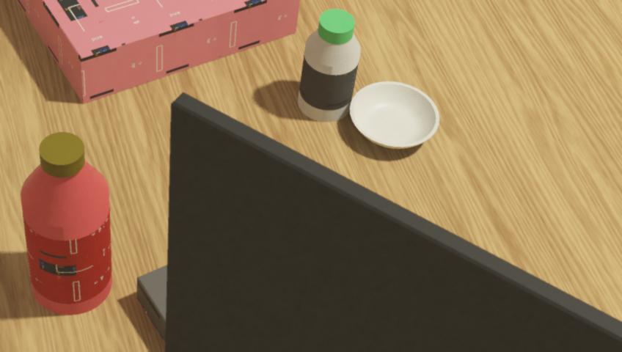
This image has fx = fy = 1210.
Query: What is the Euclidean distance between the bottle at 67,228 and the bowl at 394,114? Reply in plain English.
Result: The bottle at 67,228 and the bowl at 394,114 sit about 14.0 in from each other.
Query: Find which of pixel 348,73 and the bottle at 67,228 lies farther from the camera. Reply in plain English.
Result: Of pixel 348,73 and the bottle at 67,228, the one with the larger depth is pixel 348,73.
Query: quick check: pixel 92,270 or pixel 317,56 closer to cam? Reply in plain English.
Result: Of pixel 92,270 and pixel 317,56, the shallower in depth is pixel 92,270.
